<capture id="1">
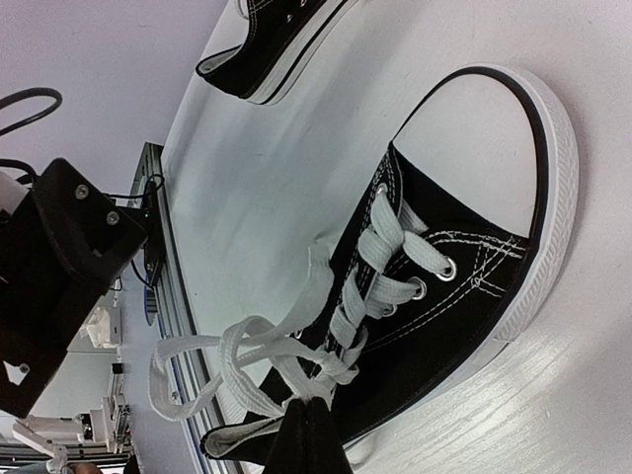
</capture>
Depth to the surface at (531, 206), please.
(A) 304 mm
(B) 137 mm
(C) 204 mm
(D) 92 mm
D
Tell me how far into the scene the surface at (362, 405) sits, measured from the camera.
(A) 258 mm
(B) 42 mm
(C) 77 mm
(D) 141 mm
D
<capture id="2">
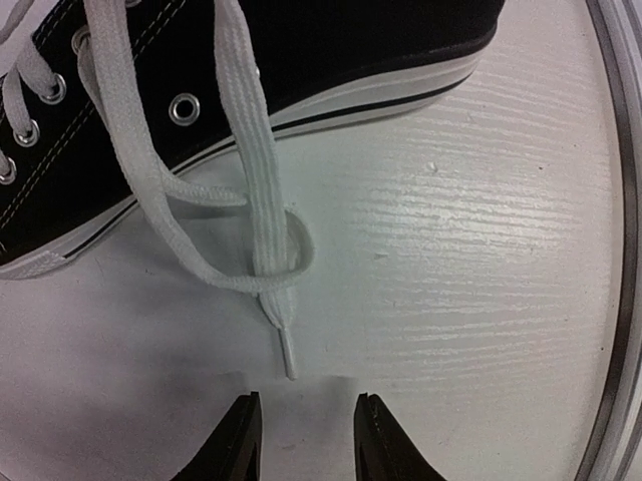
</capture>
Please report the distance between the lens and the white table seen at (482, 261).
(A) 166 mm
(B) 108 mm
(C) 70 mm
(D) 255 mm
B
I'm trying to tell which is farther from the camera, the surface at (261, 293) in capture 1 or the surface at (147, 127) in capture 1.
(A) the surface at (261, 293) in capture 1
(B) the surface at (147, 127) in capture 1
B
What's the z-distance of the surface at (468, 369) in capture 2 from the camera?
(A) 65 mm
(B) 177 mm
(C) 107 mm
C
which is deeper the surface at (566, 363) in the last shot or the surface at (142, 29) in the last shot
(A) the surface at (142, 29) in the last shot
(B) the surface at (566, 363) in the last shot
B
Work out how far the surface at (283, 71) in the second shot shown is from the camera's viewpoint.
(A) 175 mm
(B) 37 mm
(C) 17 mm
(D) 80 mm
D
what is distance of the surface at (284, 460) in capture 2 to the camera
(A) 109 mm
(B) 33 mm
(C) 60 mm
A
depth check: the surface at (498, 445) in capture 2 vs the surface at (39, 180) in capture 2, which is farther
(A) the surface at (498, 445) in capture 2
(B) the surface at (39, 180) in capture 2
A
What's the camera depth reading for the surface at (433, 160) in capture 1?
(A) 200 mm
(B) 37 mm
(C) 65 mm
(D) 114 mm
D
